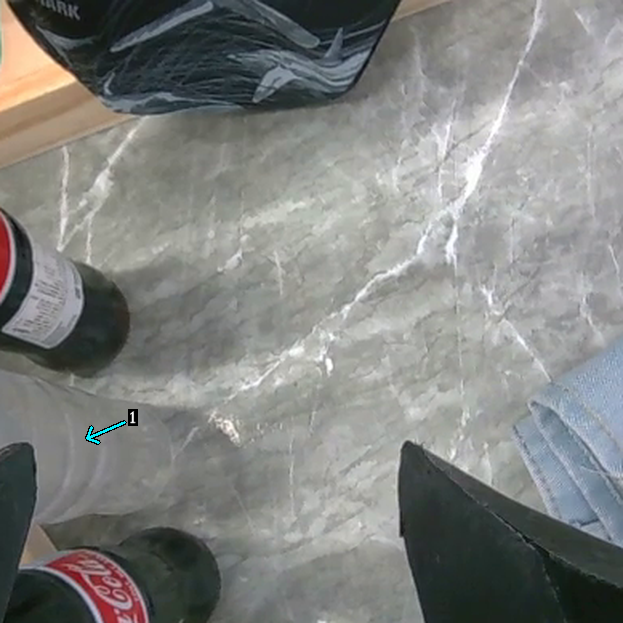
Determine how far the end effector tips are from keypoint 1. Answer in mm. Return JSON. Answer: {"estimate_mm": 132}
